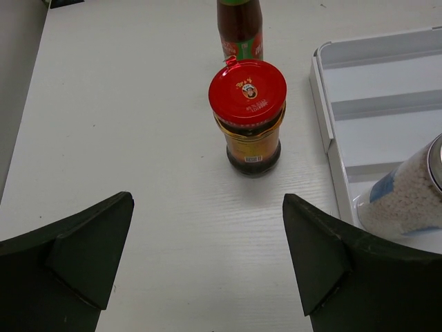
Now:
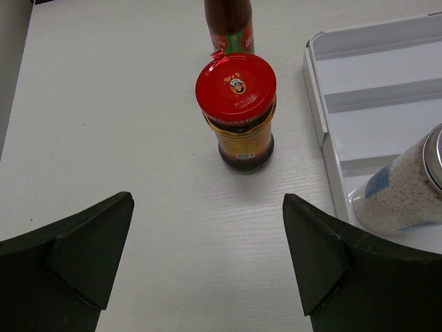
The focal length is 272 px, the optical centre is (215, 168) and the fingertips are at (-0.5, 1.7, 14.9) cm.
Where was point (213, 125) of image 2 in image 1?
[224, 128]
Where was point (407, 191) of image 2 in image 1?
[411, 195]
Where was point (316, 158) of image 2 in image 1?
[322, 163]
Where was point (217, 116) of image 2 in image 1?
[229, 119]
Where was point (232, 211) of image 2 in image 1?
[238, 213]
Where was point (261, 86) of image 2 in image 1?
[272, 91]
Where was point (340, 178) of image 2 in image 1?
[345, 183]
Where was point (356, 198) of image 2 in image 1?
[360, 204]
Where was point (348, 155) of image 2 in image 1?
[353, 162]
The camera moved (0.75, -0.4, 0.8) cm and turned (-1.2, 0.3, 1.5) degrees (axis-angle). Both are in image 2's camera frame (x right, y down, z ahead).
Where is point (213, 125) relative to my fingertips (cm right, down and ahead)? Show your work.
In image 1: (224, 128)
Lens distortion: small
Corrected for the turn = (224, 128) rotated by (1.2, -0.3, -1.5) degrees = (221, 122)
Shift in x = 221 - 213 = 8 px, too small to triangulate
Depth ≈ 23.4 cm
Right of the camera = (x - centre x) × depth / focal length = (213 - 215) × 23.4 / 272 = -0.2 cm
Down from the camera = (y - centre y) × depth / focal length = (125 - 168) × 23.4 / 272 = -3.7 cm
Offset = (right, down, depth) - fingertips = (-0.2, -3.7, 23.4) - (-0.5, 1.7, 14.9) = (0.3, -5.4, 8.5) cm
Between the fingers? no
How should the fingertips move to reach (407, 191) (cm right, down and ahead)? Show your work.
In image 1: (411, 195)
Lens distortion: small
Corrected for the turn = (411, 195) rotated by (1.2, -0.3, -1.5) degrees = (409, 184)
Shift in y = 184 - 191 = -7 px, too small to triangulate
Depth ≈ 18.3 cm
Right of the camera ≈ 13.1 cm
Down from the camera ≈ 1.5 cm
Offset = (right, down, depth) - fingertips = (13.1, 1.5, 18.3) - (-0.5, 1.7, 14.9) = (13.6, -0.2, 3.4) cm
Between the fingers? no
